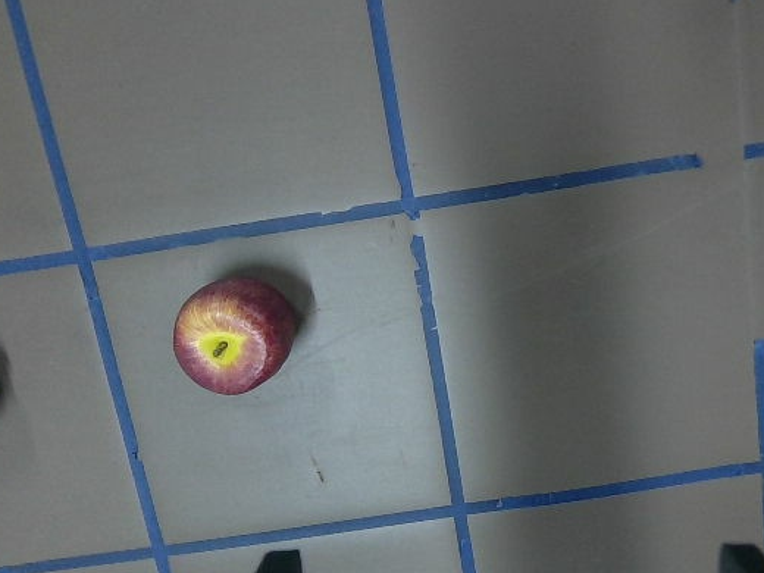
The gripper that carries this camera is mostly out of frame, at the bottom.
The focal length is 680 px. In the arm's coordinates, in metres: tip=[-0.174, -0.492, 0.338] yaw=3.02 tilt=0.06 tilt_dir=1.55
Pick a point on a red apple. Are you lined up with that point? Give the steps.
Red apple: at (234, 334)
Where the gripper would land: (471, 317)
Error right in the picture ≈ -0.153 m
Error up in the picture ≈ 0.002 m
Picture right, in the arm's axes = (cos(yaw), sin(yaw)) = (cos(3.02), sin(3.02)) = (-0.993, 0.121)
Picture up, in the arm's axes = (-sin(yaw), cos(yaw)) = (-0.121, -0.993)
Move = error right × picture right + error up × picture up = -0.153 × (-0.993, 0.121) + 0.002 × (-0.121, -0.993) = (0.152, -0.020) m
New position = tip + move = (-0.174, -0.492) + (0.152, -0.020) = (-0.022, -0.512) m
Distance to move = √(0.152² + (-0.020)²) = 0.153 m
Lined up (within 0.02 m)? 0.153 ≥ 0.02, so no
